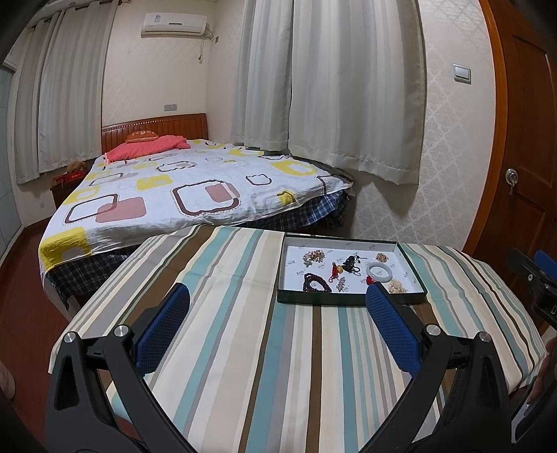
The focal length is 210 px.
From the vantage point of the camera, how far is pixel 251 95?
139.1 cm

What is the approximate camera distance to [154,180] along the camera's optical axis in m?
0.873

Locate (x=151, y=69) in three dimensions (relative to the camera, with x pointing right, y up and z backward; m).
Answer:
(-1.494, 1.835, -1.695)

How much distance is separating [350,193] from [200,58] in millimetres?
2557

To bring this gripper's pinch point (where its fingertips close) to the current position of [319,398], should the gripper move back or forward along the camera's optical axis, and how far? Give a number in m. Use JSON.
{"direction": "forward", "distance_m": 0.089}

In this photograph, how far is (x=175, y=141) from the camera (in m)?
1.870

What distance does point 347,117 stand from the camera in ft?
3.098

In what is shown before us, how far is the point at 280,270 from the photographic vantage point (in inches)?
17.86

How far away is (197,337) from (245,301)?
118 millimetres

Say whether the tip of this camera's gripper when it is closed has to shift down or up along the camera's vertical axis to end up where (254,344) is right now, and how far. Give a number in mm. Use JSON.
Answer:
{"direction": "down", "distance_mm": 155}

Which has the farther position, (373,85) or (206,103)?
(206,103)

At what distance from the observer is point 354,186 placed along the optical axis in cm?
115.3

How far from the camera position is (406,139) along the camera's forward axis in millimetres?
760

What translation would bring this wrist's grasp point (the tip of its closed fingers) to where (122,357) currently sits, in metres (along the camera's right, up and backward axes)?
(-0.053, -0.010, 0.083)

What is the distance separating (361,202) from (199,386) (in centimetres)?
114.8

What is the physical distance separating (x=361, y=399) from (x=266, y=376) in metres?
0.145

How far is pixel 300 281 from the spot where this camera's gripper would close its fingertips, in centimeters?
33.4

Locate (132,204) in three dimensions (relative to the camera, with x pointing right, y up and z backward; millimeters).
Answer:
(-525, 75, -641)

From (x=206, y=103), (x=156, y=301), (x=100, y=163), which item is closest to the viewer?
(x=156, y=301)

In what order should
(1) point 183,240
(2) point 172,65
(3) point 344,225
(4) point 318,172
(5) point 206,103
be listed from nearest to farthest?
(1) point 183,240
(4) point 318,172
(3) point 344,225
(2) point 172,65
(5) point 206,103

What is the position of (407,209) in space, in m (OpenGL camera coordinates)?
(0.645, 0.077, -0.937)

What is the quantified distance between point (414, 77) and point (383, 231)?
0.820 m

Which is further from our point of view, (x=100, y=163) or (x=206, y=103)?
(x=206, y=103)

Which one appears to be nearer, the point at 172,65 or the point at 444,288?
the point at 444,288

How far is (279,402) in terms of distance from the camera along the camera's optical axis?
215 mm

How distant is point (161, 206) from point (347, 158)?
2.927 ft

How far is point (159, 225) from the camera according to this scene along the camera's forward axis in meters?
0.599
